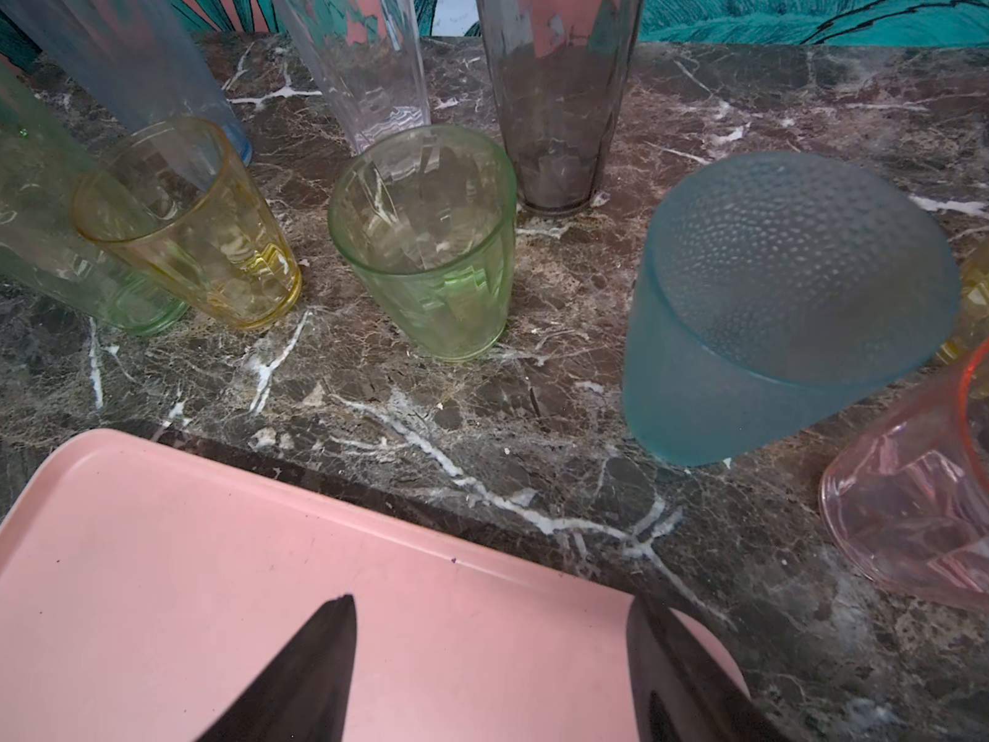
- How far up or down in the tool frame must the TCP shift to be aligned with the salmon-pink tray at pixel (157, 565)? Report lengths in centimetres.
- 9.3cm down
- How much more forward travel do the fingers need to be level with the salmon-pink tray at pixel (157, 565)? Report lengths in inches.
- about 3.9in
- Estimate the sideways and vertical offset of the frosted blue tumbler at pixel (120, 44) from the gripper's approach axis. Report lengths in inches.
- 8.6in left, 5.7in up
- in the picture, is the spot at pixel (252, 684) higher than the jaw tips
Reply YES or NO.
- NO
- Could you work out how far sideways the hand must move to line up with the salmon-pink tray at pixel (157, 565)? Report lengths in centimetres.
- 17.5cm left
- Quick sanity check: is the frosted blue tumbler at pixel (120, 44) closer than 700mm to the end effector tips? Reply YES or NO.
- YES
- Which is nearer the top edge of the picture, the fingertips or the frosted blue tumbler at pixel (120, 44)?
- the frosted blue tumbler at pixel (120, 44)
